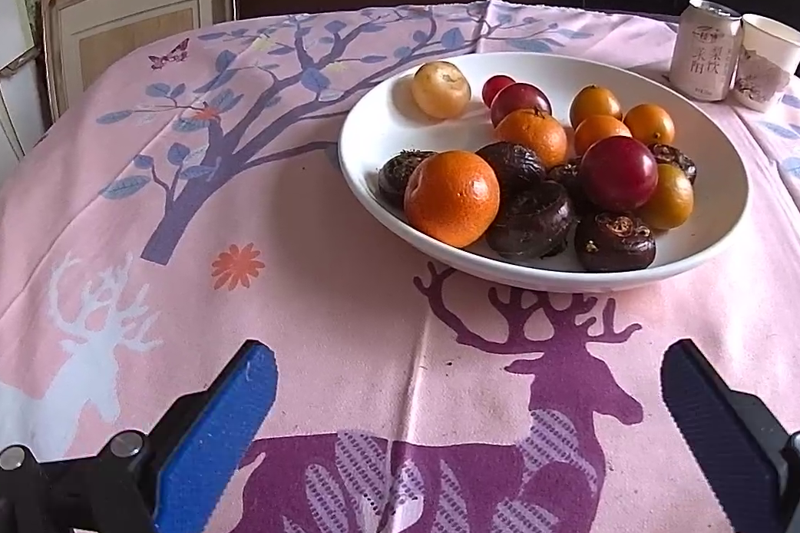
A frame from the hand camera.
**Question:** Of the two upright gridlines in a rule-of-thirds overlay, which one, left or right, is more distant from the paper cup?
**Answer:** left

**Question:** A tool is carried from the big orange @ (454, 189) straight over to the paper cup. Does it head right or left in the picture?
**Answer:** right

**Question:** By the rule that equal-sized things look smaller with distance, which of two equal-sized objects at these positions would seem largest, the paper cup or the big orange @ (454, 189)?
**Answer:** the big orange

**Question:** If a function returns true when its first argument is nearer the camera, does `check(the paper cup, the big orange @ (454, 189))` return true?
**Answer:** no

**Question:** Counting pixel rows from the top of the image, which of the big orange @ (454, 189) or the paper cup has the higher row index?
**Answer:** the big orange

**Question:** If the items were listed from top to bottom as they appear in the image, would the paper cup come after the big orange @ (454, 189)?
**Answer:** no

